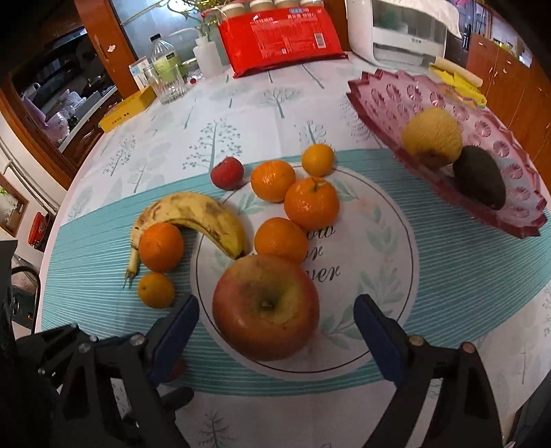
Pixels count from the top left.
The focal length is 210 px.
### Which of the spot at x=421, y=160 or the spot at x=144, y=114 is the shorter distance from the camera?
The spot at x=421, y=160

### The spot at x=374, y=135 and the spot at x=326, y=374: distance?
Roughly 265 millimeters

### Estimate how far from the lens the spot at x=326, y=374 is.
Roughly 126 millimeters

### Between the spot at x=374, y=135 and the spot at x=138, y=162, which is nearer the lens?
The spot at x=374, y=135

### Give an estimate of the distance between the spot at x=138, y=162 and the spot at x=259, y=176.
Roughly 259 millimeters

